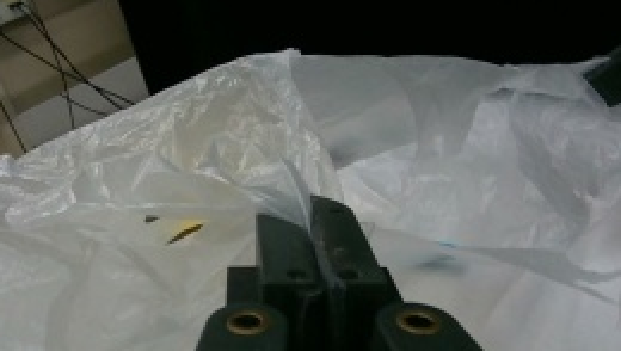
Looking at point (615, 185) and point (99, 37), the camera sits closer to point (615, 185).
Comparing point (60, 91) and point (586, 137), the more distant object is point (60, 91).
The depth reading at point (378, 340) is 0.071 metres.
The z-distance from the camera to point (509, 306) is 0.307 metres.
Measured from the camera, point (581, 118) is 0.315 metres away.
